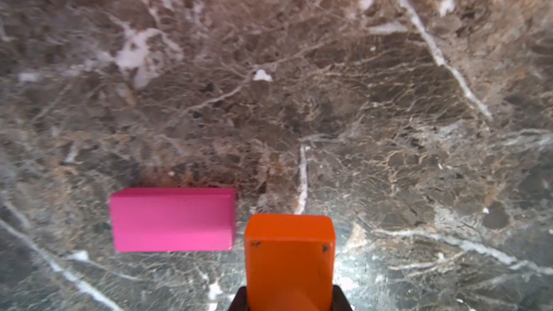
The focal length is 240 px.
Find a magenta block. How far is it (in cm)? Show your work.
Location: (171, 219)
Edges: (111, 220), (236, 218)
Size in pixels = √((236 − 111)² + (220 − 218)²) = 125 px
Real size ≈ 6.2 cm
Distance = focal length × real size / size in pixels = 240 × 6.2 / 125 = 11.9 cm
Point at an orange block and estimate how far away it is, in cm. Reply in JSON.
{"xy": [288, 240], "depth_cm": 7.4}
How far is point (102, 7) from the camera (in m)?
0.12
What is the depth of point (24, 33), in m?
0.12
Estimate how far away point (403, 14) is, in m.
0.12
